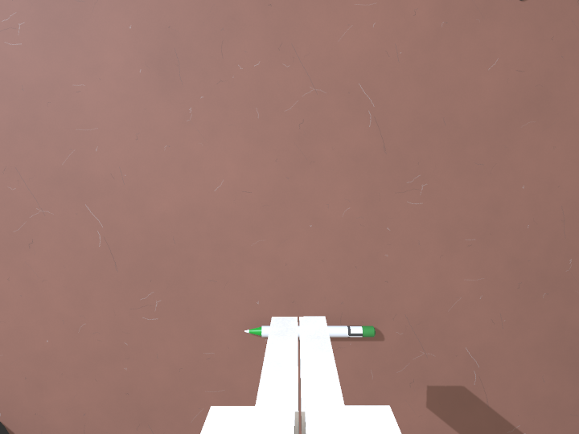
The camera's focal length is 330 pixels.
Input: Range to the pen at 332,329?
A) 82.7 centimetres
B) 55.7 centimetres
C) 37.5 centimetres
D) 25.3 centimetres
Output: D)
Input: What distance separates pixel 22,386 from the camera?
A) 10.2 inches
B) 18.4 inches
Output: A)
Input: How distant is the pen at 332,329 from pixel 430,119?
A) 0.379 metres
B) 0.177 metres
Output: B)
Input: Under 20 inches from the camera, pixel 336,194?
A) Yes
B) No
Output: A)
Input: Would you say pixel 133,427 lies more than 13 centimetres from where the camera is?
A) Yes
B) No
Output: A)
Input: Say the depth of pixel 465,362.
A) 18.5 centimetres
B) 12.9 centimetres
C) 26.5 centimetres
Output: C)
